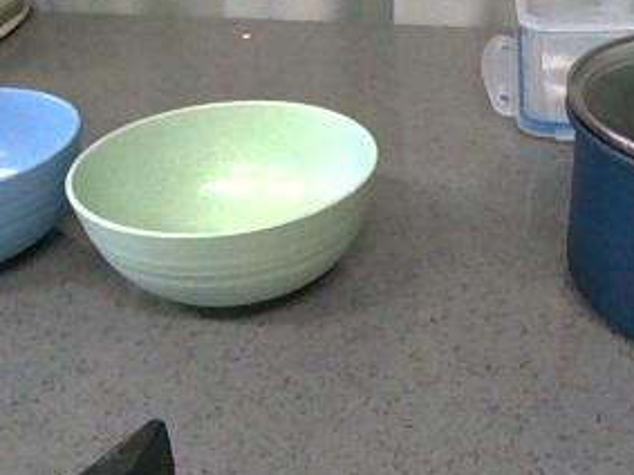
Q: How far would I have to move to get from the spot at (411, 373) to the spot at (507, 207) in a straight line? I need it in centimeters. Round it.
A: around 14 centimetres
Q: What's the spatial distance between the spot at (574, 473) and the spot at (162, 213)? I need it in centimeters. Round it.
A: around 23 centimetres
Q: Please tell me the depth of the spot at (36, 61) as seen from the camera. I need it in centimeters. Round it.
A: around 71 centimetres
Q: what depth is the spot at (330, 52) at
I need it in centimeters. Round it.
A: around 69 centimetres
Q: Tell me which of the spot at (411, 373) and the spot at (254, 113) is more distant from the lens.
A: the spot at (254, 113)
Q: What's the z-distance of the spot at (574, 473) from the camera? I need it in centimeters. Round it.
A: around 29 centimetres
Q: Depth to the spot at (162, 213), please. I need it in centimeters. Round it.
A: around 44 centimetres
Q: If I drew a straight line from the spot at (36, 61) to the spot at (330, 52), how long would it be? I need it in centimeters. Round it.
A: around 22 centimetres
